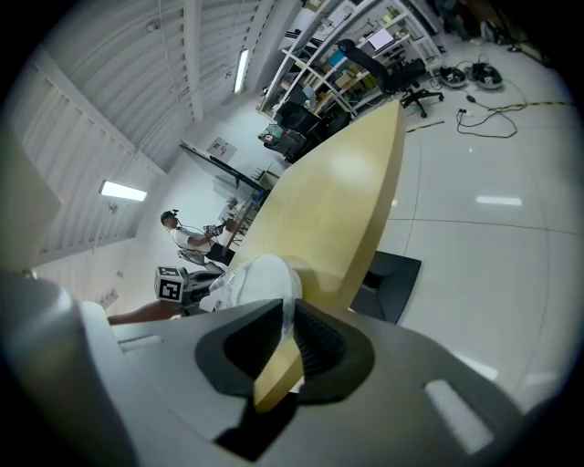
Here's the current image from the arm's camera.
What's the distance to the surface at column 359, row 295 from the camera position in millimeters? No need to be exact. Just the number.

723

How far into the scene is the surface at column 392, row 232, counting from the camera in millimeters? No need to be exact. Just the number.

768

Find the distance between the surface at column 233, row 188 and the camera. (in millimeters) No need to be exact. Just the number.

2469

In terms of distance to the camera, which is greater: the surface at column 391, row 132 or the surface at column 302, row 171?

surface at column 302, row 171

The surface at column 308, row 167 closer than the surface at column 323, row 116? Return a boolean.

true

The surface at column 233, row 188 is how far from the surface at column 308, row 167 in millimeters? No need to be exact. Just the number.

2463

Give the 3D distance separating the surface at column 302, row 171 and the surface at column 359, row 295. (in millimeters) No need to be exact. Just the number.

742

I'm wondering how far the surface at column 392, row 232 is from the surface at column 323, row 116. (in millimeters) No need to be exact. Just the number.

3060

